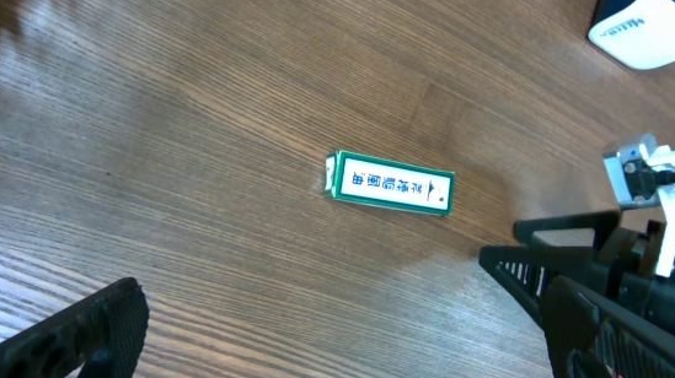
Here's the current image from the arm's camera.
Can I get the width of the white printed label at pixel [379, 182]? Tell me briefly.
Answer: I'd estimate 2 cm.
